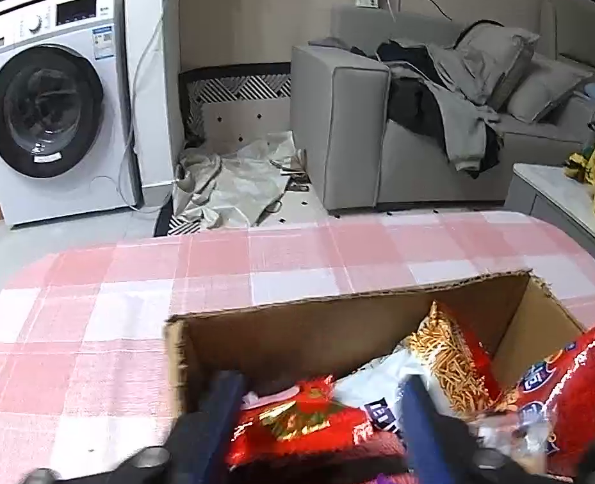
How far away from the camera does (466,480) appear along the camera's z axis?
64 millimetres

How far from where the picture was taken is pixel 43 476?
6.1 cm

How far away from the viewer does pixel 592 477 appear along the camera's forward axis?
56 millimetres

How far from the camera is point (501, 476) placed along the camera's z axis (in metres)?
0.06

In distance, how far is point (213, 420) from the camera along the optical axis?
0.285 feet
